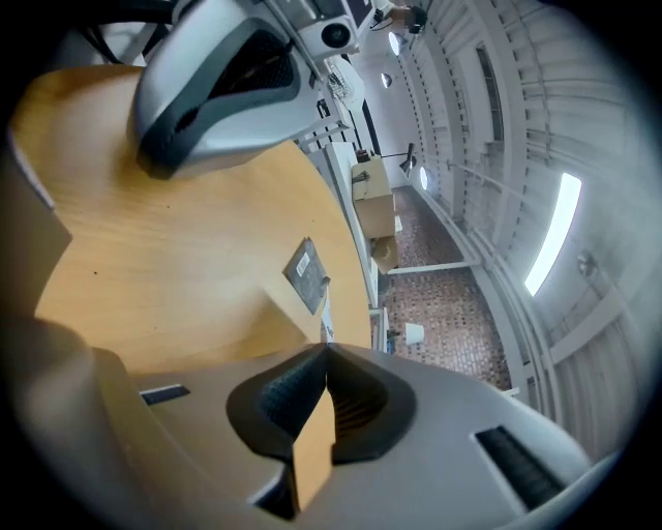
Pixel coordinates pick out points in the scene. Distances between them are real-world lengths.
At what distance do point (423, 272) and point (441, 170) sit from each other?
3475 mm

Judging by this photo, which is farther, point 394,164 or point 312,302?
point 394,164

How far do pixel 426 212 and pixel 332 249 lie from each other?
4817 mm

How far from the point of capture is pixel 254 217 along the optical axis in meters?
0.145

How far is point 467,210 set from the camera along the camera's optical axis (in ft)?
9.573

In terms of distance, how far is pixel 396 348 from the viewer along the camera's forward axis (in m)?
1.879

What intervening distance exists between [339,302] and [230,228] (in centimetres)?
26.9

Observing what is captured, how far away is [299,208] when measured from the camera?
225mm

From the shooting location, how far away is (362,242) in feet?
1.979

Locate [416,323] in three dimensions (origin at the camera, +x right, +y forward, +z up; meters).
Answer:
(1.282, 2.027, -0.871)

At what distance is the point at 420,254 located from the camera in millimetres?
2966

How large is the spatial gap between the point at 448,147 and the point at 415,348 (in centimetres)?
473.4

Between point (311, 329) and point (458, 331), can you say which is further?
point (458, 331)

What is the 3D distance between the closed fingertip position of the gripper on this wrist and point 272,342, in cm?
6.9

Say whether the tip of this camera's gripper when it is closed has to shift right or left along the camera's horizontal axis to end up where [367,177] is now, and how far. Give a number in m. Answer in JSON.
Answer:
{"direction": "right", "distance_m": 0.150}

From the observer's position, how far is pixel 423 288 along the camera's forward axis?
240.8cm

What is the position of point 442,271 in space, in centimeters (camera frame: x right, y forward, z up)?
(207.4, 248.4, -14.3)

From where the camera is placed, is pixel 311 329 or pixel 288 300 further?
pixel 311 329

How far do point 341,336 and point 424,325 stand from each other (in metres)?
2.241

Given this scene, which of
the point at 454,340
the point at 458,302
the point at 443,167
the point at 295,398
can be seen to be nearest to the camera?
the point at 295,398

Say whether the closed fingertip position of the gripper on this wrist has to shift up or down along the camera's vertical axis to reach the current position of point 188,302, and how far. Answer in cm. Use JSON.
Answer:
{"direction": "up", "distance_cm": 2.7}

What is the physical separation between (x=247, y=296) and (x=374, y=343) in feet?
5.284

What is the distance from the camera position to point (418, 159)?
4387 millimetres

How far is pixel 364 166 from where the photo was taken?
1.848 ft

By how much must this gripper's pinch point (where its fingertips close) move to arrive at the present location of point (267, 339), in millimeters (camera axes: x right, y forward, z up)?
(-53, 33, -21)

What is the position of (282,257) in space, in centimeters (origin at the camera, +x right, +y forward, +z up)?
(-5.4, 17.8, 0.8)

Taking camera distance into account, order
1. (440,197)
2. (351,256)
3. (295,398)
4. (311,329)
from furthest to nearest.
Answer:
(440,197) > (351,256) > (311,329) > (295,398)
